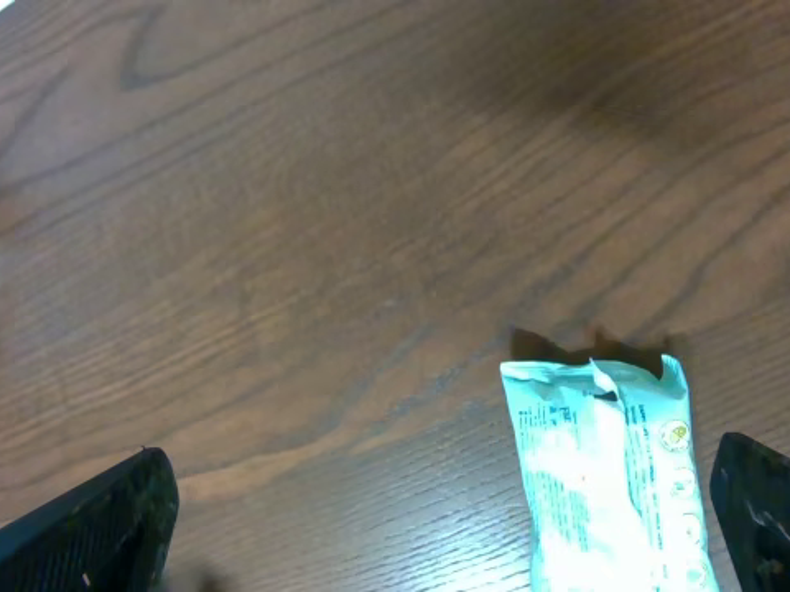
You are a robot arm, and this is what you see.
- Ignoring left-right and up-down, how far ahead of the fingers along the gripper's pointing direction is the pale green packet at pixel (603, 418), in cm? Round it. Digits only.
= 11
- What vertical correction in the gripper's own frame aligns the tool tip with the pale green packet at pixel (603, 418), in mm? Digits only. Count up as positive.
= -67
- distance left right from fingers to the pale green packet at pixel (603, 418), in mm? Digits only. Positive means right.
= +70
